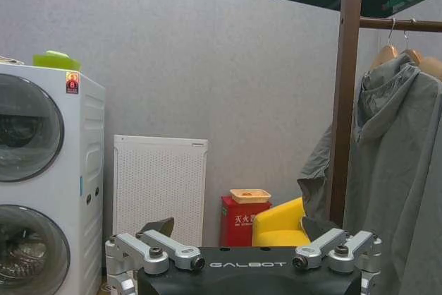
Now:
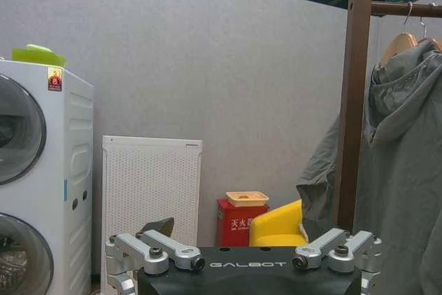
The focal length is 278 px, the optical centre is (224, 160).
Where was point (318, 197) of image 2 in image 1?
[316, 190]
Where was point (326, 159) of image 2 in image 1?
[323, 156]
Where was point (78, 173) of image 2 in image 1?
[91, 170]
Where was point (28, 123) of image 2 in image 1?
[48, 123]
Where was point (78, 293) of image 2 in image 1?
[91, 283]
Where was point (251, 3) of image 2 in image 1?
[254, 7]
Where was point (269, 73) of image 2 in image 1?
[272, 75]
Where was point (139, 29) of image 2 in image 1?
[148, 33]
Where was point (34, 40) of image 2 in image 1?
[50, 45]
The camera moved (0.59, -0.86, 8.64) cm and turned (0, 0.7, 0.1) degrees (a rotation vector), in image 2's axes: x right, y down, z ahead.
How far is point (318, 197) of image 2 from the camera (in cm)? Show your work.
Match in image 1: (316, 190)
Lens distortion: small
Corrected for the turn = (316, 190) rotated by (0, -0.7, -0.1) degrees = (312, 190)
Parallax in y = 190 - 197 = -7 px, too small to triangulate
Estimated depth ~ 79.4 cm
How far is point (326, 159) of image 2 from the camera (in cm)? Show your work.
Match in image 1: (323, 156)
Lens distortion: small
Corrected for the turn = (323, 156) rotated by (0, -0.7, -0.1) degrees = (319, 156)
Parallax in x = 319 - 326 = -7 px, too small to triangulate
Estimated depth ~ 78.2 cm
